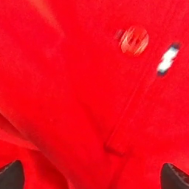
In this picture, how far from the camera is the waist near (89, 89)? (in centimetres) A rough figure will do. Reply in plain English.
The waist near (89, 89) appears at a camera distance of 17 centimetres.
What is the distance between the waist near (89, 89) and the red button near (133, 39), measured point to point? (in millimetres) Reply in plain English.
The distance from the waist near (89, 89) to the red button near (133, 39) is 38 millimetres.
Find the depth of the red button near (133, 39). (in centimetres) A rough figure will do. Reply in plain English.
In this image, the depth of the red button near (133, 39) is roughly 16 centimetres.
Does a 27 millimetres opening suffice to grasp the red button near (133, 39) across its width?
yes
